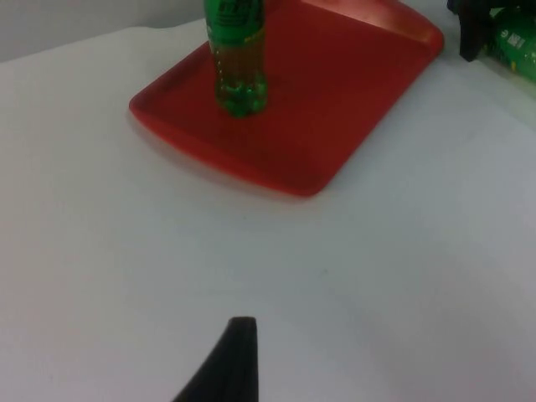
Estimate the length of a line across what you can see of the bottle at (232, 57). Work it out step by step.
True span: about 5.3 cm
Opposite edges: (213, 58), (263, 57)
Span in pixels = sqrt((263 - 213)^2 + (58 - 57)^2) = 50 px
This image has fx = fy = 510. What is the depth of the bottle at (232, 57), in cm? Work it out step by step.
Distance = focal length * true span / span in pixels = 510 * 5.3 / 50 = 54.1 cm
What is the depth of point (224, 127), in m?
0.583
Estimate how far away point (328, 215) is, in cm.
50.5
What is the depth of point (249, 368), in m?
0.093
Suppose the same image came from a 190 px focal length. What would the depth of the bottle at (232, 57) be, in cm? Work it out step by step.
Distance = focal length * true span / span in pixels = 190 * 5.3 / 50 = 20.1 cm
